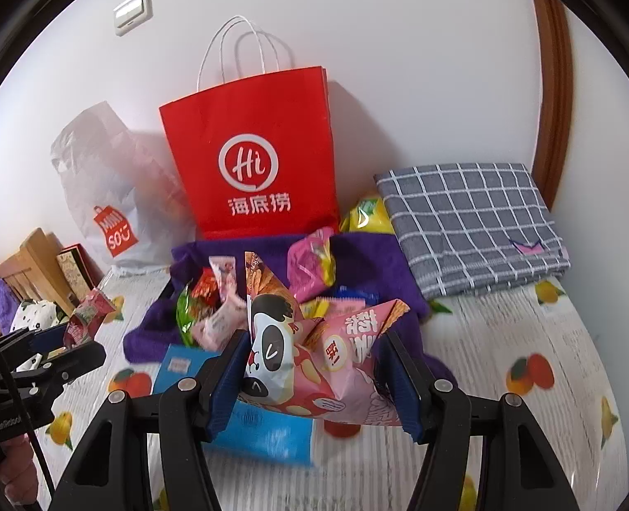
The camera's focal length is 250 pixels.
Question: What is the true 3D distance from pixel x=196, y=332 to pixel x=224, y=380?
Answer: ~21.9 centimetres.

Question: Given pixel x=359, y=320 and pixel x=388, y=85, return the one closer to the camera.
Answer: Pixel x=359, y=320.

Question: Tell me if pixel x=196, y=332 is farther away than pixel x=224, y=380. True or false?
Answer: True.

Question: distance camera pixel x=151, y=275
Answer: ~40.7 centimetres.

